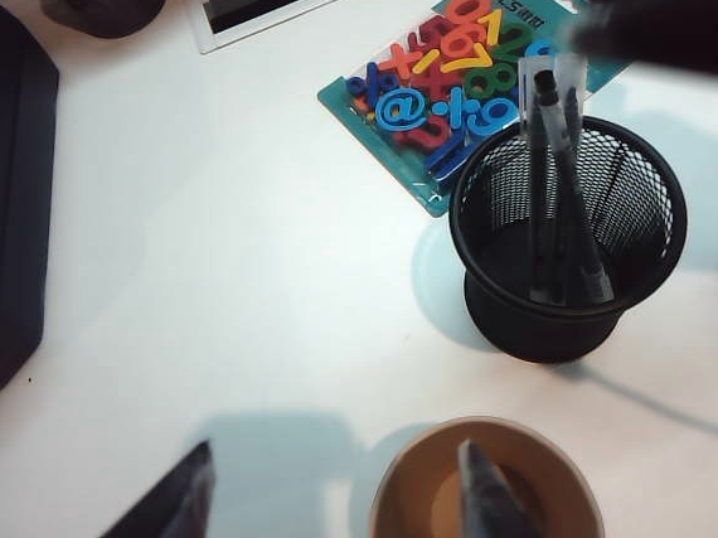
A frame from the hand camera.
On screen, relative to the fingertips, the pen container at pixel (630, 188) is higher.
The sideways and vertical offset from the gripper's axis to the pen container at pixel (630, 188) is 113mm right and 24mm down.
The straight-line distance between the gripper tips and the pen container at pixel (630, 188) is 203mm.
